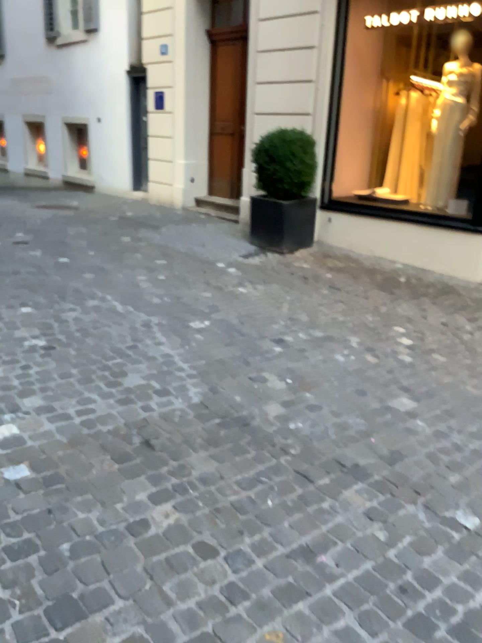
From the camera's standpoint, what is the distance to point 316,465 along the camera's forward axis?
7.85 feet

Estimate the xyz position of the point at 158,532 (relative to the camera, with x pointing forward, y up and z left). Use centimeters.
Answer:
(186, -75, 28)

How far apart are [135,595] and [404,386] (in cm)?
224

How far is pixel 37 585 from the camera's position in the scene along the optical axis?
1.59 meters

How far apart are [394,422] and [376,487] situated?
66cm

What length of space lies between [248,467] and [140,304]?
2.22 meters

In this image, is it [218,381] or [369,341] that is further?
[369,341]

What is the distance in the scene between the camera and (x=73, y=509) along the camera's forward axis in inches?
75.1

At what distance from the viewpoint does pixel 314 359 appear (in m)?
3.61

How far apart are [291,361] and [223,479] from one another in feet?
4.66

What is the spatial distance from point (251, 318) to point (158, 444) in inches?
76.8

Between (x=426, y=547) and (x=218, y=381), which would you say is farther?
(x=218, y=381)

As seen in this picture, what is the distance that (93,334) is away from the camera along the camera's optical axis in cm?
353

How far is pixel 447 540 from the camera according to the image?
201 centimetres

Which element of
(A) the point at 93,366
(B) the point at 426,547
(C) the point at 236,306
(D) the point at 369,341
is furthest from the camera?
(C) the point at 236,306

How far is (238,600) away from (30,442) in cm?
114

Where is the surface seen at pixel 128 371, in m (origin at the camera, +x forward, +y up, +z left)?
(3.05, -0.32, 0.63)

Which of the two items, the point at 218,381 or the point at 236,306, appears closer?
the point at 218,381

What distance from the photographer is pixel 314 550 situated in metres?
1.87

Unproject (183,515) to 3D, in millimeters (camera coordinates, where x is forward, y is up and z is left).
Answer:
(1965, -728, 206)

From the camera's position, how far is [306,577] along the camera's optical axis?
175 cm

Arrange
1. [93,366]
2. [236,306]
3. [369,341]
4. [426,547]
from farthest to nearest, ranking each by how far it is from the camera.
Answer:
[236,306], [369,341], [93,366], [426,547]

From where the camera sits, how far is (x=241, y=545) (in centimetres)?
185
